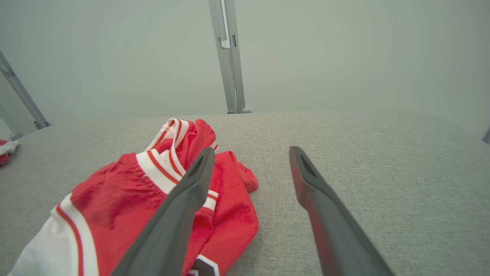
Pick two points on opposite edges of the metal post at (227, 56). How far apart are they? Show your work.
Physical size ~ 7.8 cm
Edge pixels: (218, 58), (240, 54)
Size in the image = sqrt((240 - 218)**2 + (58 - 54)**2) = 22 px
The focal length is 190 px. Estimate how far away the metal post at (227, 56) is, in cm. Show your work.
Distance from the camera = focal length * physical size / size in the image = 190 * 7.8 / 22 = 67.4 cm
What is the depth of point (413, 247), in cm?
16.0
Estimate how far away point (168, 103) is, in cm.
78.0
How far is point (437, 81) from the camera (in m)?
0.599
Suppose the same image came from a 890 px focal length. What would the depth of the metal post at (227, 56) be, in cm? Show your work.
Distance from the camera = focal length * physical size / size in the image = 890 * 7.8 / 22 = 315.5 cm
